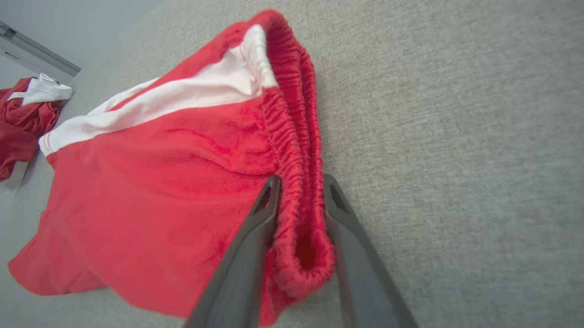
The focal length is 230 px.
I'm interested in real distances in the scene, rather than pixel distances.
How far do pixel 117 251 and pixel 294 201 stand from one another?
5.20 inches

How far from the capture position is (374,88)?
111mm

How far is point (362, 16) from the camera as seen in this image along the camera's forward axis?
0.420 ft

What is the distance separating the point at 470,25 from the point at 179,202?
17.2 cm

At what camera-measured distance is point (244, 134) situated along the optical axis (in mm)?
121

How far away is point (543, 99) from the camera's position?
8.0cm

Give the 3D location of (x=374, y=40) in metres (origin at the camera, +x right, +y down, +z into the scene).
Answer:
(0.044, -0.066, 0.119)

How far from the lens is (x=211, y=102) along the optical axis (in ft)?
0.43

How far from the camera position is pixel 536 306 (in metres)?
0.07

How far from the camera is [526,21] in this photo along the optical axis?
9.0 cm

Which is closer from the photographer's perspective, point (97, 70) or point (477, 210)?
point (477, 210)

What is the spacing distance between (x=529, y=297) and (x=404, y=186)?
0.05 meters

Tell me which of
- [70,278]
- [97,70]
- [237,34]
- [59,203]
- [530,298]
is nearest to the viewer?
[530,298]

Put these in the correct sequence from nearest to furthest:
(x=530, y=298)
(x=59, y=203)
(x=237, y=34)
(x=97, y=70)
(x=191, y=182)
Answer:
(x=530, y=298) → (x=237, y=34) → (x=191, y=182) → (x=59, y=203) → (x=97, y=70)

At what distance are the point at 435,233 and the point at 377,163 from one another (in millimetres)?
35

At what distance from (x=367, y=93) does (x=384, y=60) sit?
0.065 ft

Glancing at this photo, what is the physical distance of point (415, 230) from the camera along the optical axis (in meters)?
0.09

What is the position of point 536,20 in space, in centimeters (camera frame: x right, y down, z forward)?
(10.4, -6.1, 8.8)

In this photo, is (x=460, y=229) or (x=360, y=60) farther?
(x=360, y=60)

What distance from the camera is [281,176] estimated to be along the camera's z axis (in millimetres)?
105

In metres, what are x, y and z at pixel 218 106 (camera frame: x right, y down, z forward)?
(-0.042, -0.032, 0.128)

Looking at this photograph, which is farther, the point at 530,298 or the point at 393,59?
the point at 393,59
